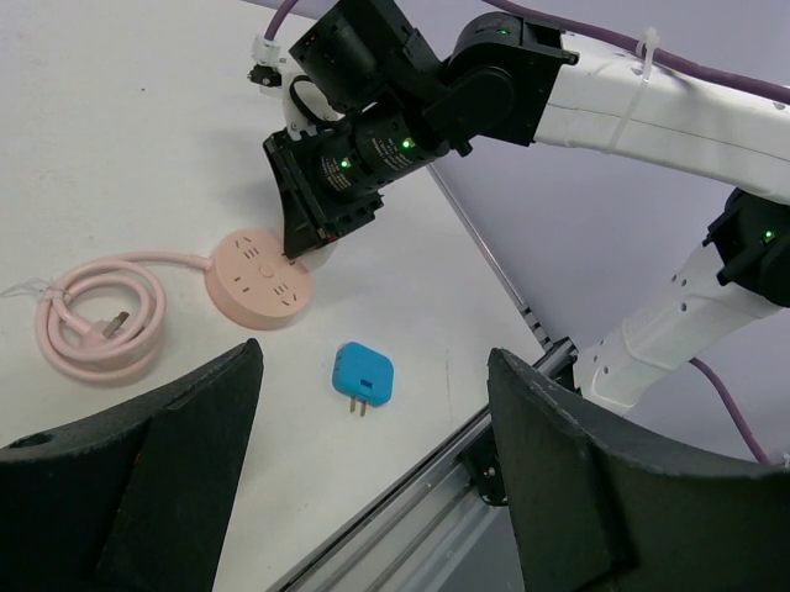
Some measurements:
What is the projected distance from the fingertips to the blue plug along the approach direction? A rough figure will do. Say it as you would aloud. Eighteen centimetres.
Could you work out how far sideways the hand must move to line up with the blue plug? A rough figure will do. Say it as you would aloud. Left: three centimetres.
